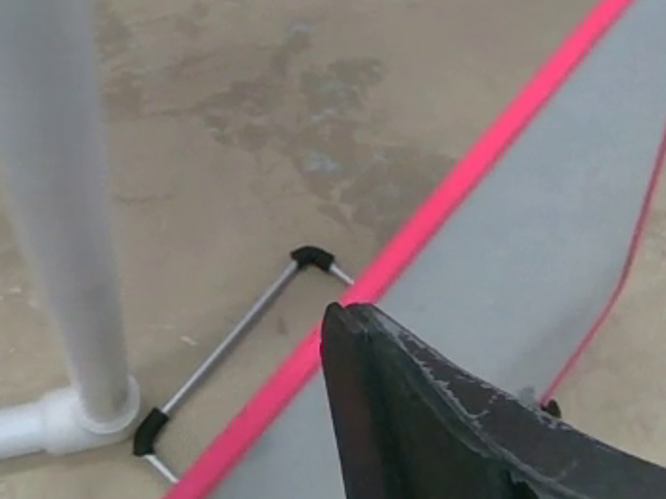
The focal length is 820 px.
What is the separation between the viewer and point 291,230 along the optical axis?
49.7 cm

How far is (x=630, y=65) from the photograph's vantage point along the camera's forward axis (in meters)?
0.27

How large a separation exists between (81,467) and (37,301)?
0.10 meters

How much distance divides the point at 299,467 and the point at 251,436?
0.117ft

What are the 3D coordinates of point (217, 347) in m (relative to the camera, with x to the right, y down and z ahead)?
(-0.066, 0.054, 0.462)

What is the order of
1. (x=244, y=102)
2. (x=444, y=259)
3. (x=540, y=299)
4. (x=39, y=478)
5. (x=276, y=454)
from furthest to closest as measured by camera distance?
(x=244, y=102), (x=39, y=478), (x=540, y=299), (x=444, y=259), (x=276, y=454)

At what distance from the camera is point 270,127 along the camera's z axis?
1.706 feet

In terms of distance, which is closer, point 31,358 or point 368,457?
point 368,457

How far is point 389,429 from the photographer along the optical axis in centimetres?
12.5

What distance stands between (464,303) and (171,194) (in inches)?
10.91

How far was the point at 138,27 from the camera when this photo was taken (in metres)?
0.53

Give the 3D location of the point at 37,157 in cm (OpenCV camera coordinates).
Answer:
(-5.6, -1.7, 14.7)

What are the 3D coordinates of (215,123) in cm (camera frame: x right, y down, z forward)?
(-7.5, -8.0, 51.3)

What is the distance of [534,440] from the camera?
0.10 metres

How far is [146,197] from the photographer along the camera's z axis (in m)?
0.49

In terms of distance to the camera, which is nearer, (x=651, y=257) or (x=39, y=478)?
(x=39, y=478)

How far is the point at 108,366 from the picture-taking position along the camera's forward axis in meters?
0.30

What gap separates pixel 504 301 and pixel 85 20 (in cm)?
19.9

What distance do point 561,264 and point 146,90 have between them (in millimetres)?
293

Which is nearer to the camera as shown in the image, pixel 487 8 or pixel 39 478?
pixel 39 478

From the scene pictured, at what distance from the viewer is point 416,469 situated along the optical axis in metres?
0.11

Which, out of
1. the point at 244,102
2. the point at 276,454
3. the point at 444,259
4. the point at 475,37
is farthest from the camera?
the point at 475,37

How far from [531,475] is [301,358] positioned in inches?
4.05
